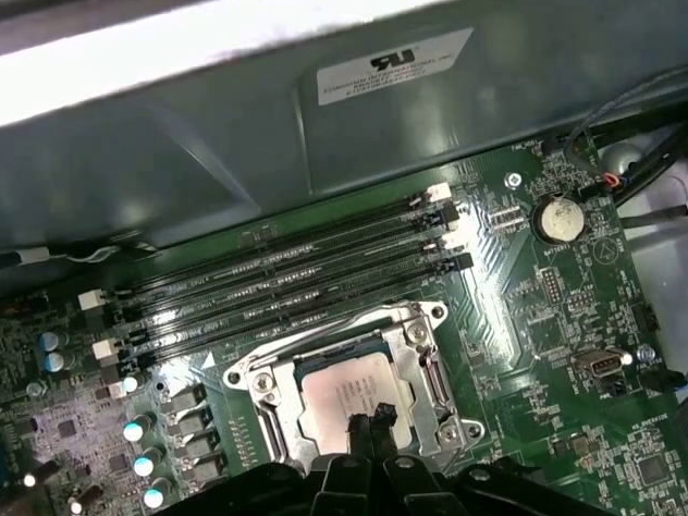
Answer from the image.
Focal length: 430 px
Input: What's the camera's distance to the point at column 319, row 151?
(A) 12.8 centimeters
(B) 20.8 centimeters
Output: (A)
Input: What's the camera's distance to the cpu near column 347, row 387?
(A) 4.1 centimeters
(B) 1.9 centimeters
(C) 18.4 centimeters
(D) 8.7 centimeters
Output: (C)
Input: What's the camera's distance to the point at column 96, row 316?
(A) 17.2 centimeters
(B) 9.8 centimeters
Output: (A)
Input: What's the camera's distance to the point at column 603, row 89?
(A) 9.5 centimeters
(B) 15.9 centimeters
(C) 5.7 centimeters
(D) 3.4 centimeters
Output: (B)
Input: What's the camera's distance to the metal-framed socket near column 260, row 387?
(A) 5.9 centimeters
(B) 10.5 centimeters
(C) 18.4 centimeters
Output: (C)
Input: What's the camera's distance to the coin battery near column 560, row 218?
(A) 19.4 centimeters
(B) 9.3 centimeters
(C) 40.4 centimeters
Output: (A)
